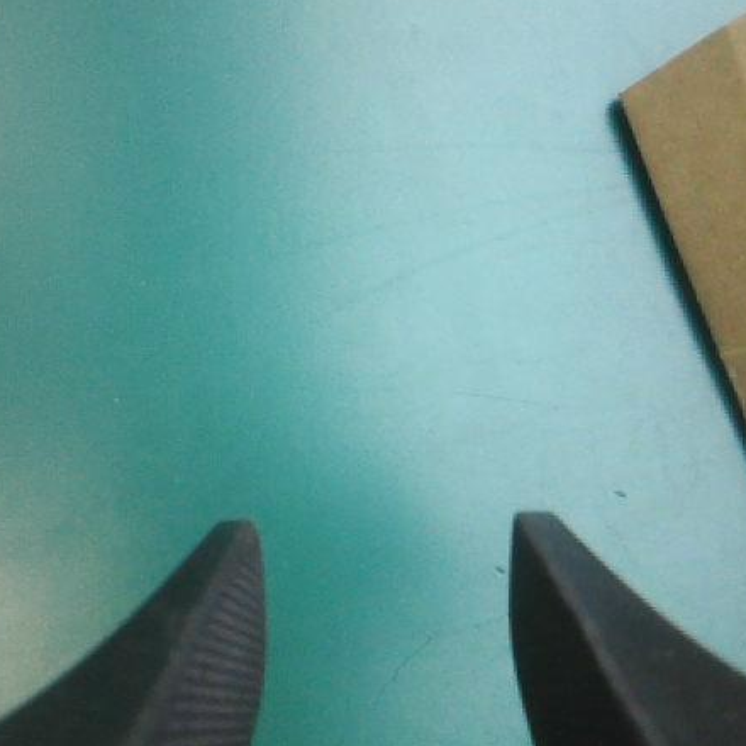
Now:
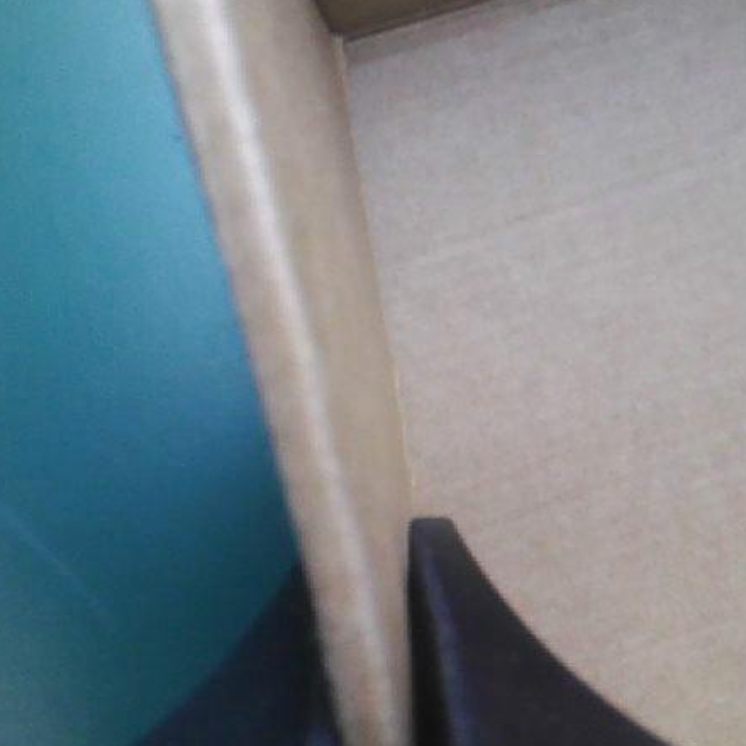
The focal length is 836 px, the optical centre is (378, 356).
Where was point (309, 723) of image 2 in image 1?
on the gripper
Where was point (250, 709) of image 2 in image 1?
on the gripper
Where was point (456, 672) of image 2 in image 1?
on the gripper
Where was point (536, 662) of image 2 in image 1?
on the gripper
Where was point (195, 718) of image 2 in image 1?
on the gripper
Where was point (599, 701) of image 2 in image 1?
on the gripper
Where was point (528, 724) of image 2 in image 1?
on the gripper
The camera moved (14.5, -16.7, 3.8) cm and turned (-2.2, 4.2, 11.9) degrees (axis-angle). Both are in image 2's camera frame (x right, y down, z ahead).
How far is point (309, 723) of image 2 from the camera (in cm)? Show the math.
Match in image 1: it moves with the camera, so can't triangulate
Depth ≈ 6.9 cm
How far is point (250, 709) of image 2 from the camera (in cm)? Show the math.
Match in image 1: it moves with the camera, so can't triangulate
Depth ≈ 7.2 cm
